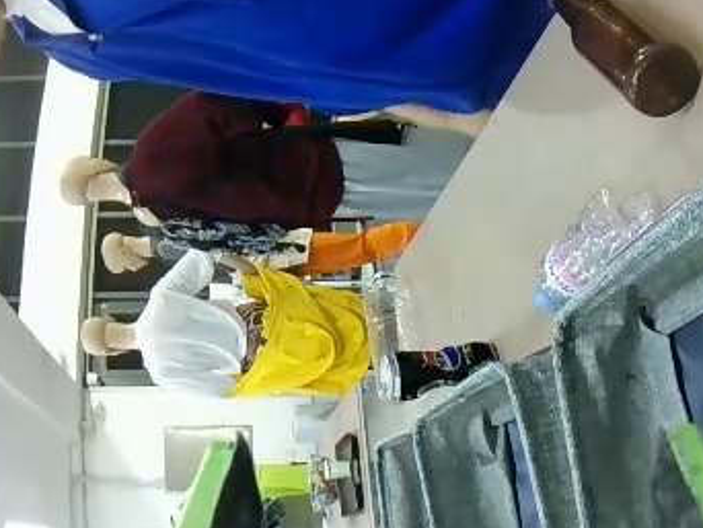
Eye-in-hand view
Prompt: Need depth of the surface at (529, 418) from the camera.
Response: 54.3 centimeters.

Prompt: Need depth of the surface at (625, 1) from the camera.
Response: 54.0 centimeters.

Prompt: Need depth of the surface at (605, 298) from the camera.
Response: 47.4 centimeters.

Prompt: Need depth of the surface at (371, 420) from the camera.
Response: 235.5 centimeters.

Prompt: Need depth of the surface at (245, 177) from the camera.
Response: 212.9 centimeters.

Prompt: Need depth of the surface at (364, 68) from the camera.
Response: 76.5 centimeters.

